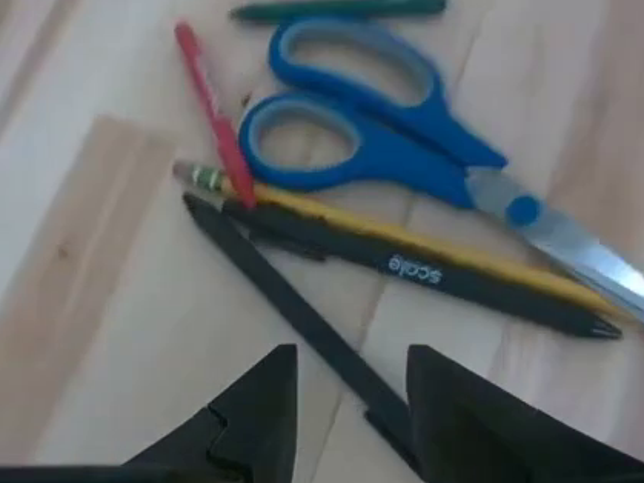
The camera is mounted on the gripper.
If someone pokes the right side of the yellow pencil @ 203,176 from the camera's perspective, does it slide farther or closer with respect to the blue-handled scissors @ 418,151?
farther
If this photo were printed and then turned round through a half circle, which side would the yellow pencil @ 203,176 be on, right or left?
right
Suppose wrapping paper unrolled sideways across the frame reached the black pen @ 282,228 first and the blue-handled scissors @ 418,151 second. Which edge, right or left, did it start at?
left
